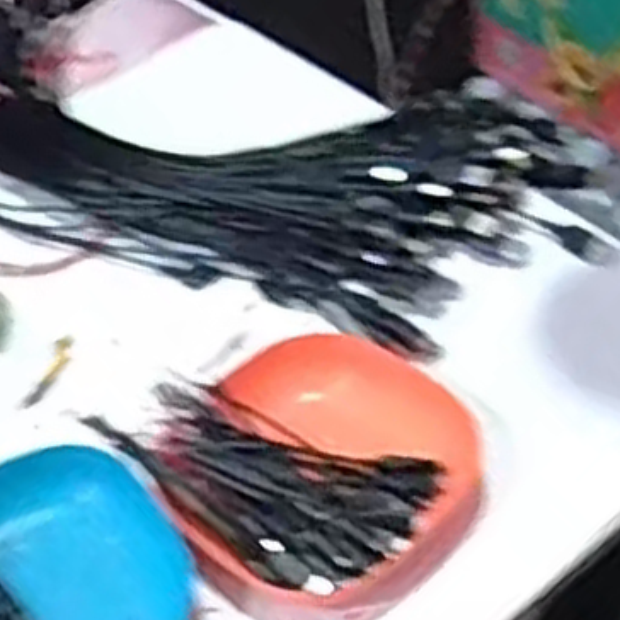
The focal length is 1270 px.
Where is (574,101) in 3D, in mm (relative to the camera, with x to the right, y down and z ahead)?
(260, -205, 1241)

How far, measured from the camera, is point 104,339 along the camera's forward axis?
70.9 cm

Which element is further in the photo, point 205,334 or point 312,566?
point 205,334

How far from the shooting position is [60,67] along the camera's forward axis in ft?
2.958

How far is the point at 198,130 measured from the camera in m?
0.900

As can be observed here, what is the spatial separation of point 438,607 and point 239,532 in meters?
0.095

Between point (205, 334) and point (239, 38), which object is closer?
point (205, 334)

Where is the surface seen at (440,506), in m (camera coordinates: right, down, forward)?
(0.061, 0.091, 0.594)

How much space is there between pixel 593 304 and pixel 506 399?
0.269 feet

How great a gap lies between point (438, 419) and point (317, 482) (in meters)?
0.068

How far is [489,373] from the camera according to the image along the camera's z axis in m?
0.666

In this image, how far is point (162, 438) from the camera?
0.604 metres

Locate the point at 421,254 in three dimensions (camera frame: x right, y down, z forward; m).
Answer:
(0.063, -0.032, 0.721)

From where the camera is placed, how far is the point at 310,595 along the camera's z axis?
21.69 inches

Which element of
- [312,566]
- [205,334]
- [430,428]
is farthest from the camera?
[205,334]

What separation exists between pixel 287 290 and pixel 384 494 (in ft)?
0.526

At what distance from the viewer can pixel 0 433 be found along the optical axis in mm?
670

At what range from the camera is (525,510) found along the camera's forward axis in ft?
1.961

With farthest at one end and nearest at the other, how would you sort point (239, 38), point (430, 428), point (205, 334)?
point (239, 38) > point (205, 334) > point (430, 428)

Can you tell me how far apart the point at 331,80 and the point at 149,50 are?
0.504 ft

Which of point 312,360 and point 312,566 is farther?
point 312,360

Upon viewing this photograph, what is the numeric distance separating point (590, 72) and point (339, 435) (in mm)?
668

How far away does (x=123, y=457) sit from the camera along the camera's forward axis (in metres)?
0.603
